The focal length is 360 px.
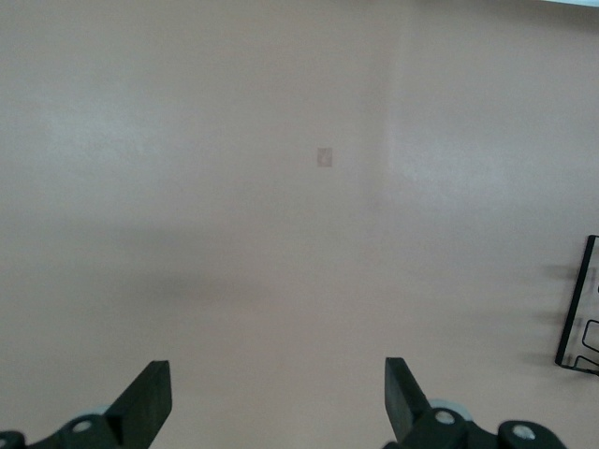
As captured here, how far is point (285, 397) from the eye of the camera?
61.3 cm

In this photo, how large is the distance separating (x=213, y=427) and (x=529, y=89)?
759 millimetres

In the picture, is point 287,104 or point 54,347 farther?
point 54,347

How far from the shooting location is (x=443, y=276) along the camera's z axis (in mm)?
592

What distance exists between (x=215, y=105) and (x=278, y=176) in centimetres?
14.9

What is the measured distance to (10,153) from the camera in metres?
0.58

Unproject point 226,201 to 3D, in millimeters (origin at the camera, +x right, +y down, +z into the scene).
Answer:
(-121, -43, 584)

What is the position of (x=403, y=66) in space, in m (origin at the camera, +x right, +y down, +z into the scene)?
(0.158, -0.252, 0.562)

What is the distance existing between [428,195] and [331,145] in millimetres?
174

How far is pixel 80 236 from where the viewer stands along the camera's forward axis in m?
0.59

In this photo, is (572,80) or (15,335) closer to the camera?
(572,80)

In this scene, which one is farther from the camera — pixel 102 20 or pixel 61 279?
pixel 61 279

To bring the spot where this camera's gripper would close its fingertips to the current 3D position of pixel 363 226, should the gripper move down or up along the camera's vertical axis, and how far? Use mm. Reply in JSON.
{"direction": "up", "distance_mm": 65}

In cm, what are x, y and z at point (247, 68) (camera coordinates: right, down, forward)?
(-8.6, -25.0, 56.4)

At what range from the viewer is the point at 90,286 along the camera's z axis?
0.60 metres

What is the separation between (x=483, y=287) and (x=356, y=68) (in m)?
0.41

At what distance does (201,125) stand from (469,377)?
0.61 metres

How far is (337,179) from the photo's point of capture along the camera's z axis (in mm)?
579

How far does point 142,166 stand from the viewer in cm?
58.0

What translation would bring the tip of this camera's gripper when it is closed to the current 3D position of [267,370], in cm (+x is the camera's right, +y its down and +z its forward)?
(-4.9, 17.7, 44.4)

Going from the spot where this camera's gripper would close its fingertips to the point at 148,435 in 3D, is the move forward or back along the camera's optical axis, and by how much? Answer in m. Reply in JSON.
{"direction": "back", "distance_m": 0.037}

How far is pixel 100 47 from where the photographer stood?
563 mm

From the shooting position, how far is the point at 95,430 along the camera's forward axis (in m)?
0.10

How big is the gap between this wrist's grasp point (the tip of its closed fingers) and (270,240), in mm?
429

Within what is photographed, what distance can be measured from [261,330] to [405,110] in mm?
424
